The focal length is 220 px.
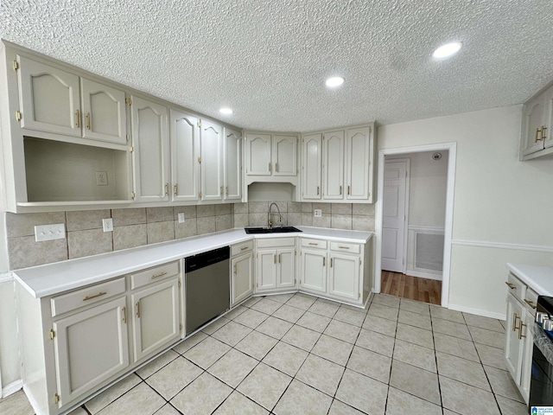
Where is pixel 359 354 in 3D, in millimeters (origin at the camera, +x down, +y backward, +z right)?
(1313, -1985, 736)

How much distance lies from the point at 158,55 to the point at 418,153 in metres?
3.93

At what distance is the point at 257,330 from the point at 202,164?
193 centimetres

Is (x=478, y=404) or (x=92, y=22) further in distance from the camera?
(x=478, y=404)

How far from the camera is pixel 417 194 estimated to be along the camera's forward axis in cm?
384

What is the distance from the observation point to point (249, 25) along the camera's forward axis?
121cm

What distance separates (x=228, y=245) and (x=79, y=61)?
1.94 metres

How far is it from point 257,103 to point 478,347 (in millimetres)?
3159

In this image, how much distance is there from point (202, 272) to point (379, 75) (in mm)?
2352

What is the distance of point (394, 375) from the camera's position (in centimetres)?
176

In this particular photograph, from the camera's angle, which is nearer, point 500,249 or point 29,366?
point 29,366

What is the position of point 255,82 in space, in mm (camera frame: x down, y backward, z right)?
(-1034, -1845, -175)

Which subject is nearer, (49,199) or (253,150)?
(49,199)

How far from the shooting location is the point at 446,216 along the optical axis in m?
2.77

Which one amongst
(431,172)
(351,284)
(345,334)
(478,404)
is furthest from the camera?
(431,172)

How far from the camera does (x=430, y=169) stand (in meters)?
3.71

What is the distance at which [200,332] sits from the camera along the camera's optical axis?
2316 millimetres

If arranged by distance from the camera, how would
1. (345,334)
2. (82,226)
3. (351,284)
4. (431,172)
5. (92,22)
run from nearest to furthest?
1. (92,22)
2. (82,226)
3. (345,334)
4. (351,284)
5. (431,172)

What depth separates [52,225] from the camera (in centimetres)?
173

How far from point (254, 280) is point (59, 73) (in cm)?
270

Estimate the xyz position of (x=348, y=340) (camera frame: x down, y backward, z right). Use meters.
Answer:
(1.30, -2.19, 0.71)

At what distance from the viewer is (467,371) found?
70.7 inches

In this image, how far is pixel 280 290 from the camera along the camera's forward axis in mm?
3141
